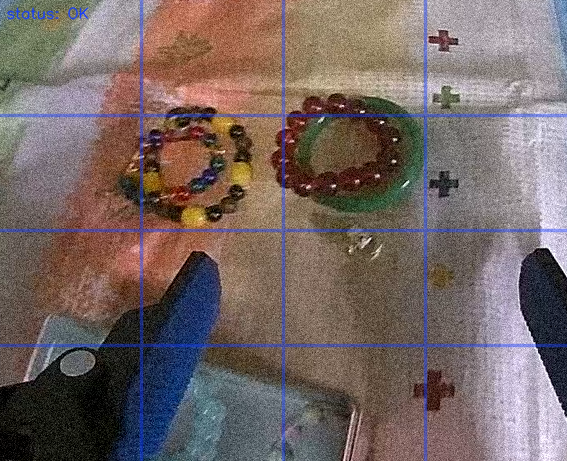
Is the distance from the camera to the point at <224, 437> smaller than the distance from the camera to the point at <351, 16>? yes
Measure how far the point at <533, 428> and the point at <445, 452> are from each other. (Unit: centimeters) I'd say 4 centimetres.
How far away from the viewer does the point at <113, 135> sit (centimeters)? Its depth is about 33 centimetres.
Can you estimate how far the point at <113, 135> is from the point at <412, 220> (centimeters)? Straight line: 20 centimetres.
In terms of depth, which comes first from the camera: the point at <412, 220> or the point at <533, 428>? The closer one is the point at <533, 428>.
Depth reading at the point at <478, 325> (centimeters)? 23 centimetres, roughly.
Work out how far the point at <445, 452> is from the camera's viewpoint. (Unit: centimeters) The camera is 21 centimetres from the point at <445, 452>.
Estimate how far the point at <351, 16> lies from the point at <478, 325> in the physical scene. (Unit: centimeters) Somewhere around 23 centimetres.
